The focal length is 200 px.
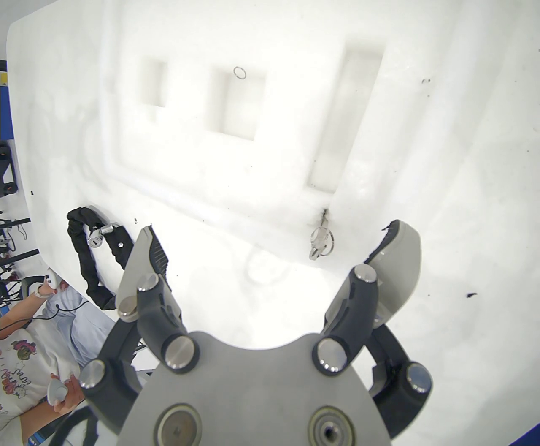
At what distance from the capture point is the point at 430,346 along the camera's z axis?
0.568ft

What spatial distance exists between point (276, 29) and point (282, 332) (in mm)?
293

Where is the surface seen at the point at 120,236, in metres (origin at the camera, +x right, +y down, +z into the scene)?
(-0.225, 0.032, 0.310)

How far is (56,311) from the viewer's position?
661 millimetres

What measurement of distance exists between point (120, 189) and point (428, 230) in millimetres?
378

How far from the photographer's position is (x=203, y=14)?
14.6 centimetres

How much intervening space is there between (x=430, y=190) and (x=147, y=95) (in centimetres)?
26.1

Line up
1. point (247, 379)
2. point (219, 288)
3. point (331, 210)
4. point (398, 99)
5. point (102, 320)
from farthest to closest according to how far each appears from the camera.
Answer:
point (102, 320)
point (219, 288)
point (331, 210)
point (398, 99)
point (247, 379)

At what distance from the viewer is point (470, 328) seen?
15.5 cm

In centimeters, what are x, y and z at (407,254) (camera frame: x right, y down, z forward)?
(6.2, 1.7, 8.5)

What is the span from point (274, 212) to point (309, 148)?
5.7 centimetres

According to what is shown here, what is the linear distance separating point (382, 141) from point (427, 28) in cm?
6.4

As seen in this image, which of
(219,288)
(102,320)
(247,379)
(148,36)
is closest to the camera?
(247,379)

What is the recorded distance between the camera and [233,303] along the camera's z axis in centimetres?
26.4

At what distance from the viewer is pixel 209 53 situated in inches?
6.07

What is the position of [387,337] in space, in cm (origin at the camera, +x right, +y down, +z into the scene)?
(5.2, 5.2, 8.2)

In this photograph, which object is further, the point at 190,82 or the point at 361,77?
the point at 190,82

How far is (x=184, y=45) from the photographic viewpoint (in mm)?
160

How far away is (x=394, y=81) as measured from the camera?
4.42 inches

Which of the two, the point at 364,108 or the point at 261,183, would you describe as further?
the point at 261,183

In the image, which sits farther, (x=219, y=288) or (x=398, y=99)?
(x=219, y=288)

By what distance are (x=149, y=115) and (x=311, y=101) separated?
158 millimetres

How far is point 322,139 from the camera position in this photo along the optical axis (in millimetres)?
140
